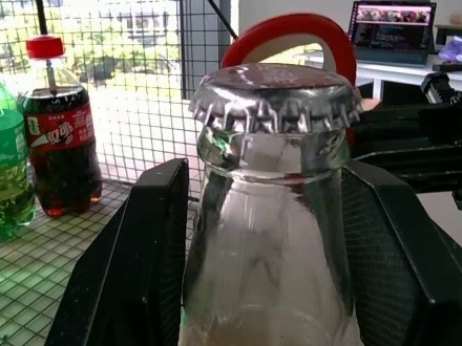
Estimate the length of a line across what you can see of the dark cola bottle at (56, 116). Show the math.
Real size ≈ 15.3 cm
Edge pixels: (43, 36), (73, 211)
Size in pixels = √((73 − 43)² + (211 − 36)²) = 178 px
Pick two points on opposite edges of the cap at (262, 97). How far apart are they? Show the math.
Real size ≈ 3.2 cm
Edge pixels: (195, 95), (360, 101)
Size in pixels = √((360 − 195)² + (101 − 95)²) = 165 px
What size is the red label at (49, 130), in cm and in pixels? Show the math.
Real size ≈ 5.3 cm
Edge pixels: (26, 134), (91, 124)
Size in pixels = √((91 − 26)² + (134 − 124)²) = 66 px
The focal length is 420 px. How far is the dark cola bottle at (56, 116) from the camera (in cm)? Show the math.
Distance = focal length × real size ÷ size in pixels = 420 × 15.3 ÷ 178 = 36.1 cm
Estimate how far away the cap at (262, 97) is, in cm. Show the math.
Distance = focal length × real size ÷ size in pixels = 420 × 3.2 ÷ 165 = 8.1 cm
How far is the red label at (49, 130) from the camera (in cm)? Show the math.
Distance = focal length × real size ÷ size in pixels = 420 × 5.3 ÷ 66 = 33.7 cm
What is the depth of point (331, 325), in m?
0.08
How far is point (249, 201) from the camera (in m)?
0.08
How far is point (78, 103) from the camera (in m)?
0.35
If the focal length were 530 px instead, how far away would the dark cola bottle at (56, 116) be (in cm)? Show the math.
Distance = focal length × real size ÷ size in pixels = 530 × 15.3 ÷ 178 = 45.6 cm
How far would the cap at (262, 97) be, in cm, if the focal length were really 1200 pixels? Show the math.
Distance = focal length × real size ÷ size in pixels = 1200 × 3.2 ÷ 165 = 23.3 cm
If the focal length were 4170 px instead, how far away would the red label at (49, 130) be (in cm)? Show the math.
Distance = focal length × real size ÷ size in pixels = 4170 × 5.3 ÷ 66 = 334.9 cm
